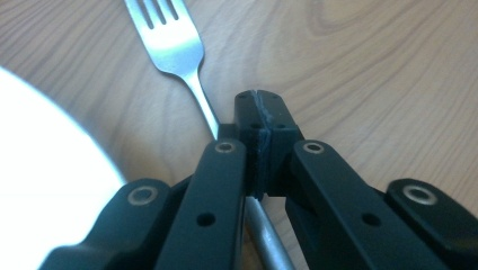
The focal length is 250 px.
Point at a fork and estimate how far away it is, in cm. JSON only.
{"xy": [161, 18], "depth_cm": 10.9}
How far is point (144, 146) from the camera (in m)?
0.104
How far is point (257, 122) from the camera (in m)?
0.086
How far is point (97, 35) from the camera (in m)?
0.105
